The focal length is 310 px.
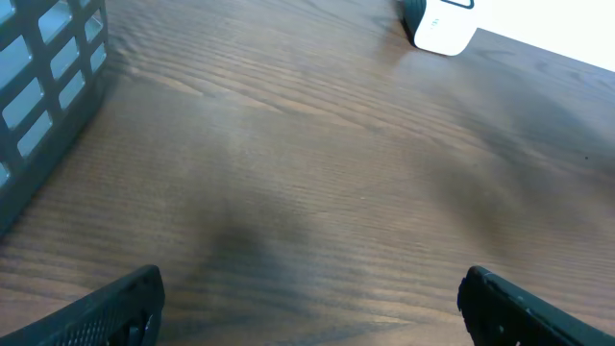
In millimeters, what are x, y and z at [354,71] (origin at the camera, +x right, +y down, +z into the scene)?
(52, -119, 365)

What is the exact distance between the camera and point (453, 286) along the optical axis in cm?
23.9

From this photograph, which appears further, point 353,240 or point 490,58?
point 490,58

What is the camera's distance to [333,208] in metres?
0.247

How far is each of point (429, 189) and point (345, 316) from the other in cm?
14.7

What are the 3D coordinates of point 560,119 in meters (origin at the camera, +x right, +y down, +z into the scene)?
(0.371, -0.080, 0.455)

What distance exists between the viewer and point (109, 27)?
284mm

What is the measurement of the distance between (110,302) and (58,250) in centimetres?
13.8

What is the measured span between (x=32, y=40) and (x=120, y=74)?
13.0 cm

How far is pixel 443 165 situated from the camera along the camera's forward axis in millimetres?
316

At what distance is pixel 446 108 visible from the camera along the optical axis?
38.0 cm

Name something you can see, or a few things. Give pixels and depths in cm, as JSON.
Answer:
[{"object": "white block", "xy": [441, 24], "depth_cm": 42.6}]

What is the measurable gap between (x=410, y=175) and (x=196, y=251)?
0.655 ft

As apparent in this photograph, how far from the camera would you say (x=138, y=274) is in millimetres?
86

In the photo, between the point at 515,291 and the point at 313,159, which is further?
the point at 313,159

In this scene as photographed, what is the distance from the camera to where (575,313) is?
0.258m

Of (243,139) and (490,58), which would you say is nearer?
(243,139)

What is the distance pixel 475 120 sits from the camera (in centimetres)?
38.3
